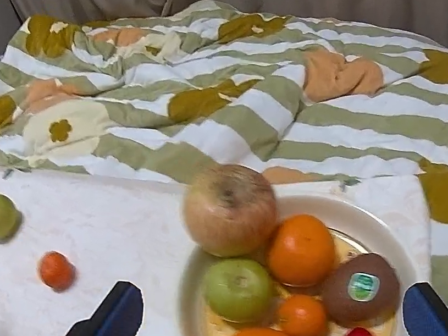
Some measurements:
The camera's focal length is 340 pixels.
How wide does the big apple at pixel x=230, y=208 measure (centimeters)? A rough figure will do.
My estimate is 7 centimeters.
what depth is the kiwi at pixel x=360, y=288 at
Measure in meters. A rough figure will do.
Roughly 0.23 meters.
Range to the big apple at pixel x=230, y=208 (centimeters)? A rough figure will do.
About 23 centimeters.
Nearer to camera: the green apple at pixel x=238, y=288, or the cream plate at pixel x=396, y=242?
That would be the green apple.
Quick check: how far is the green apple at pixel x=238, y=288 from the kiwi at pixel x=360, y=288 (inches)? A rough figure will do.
Straight line: 3 inches.
